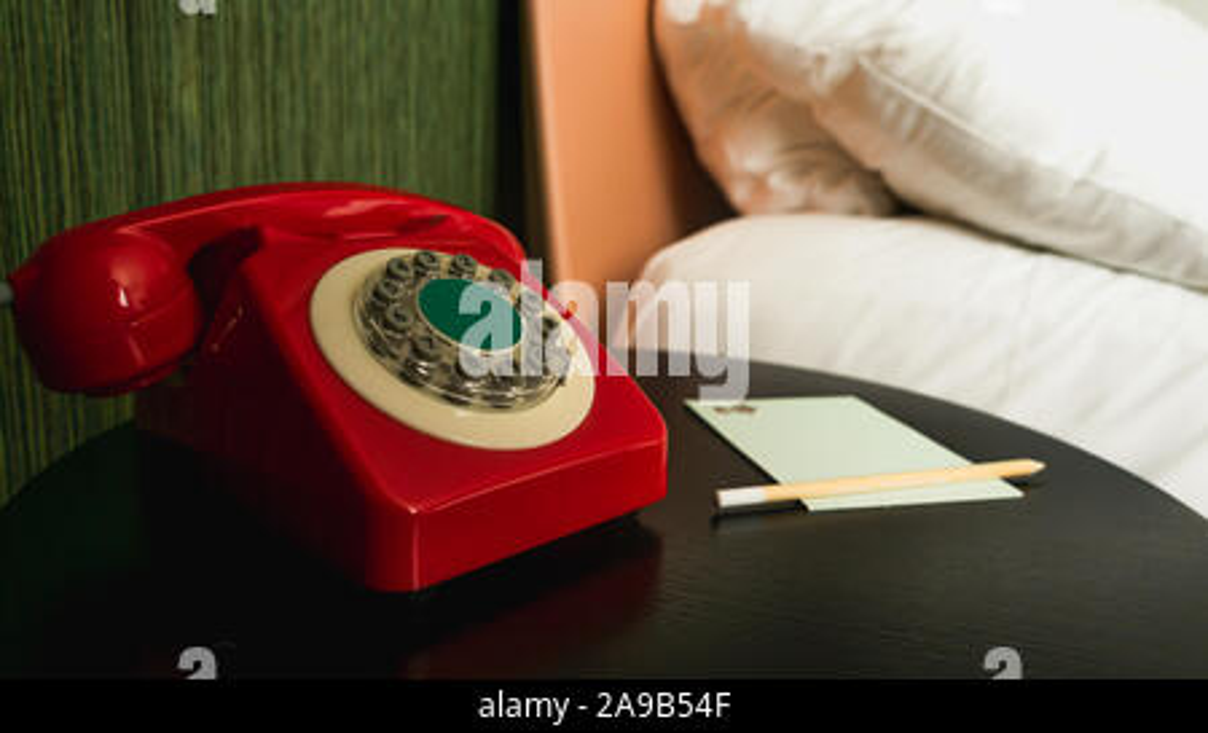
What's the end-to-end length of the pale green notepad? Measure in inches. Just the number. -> 6.1
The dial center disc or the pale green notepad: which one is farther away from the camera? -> pale green notepad
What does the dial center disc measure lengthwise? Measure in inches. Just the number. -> 1.6
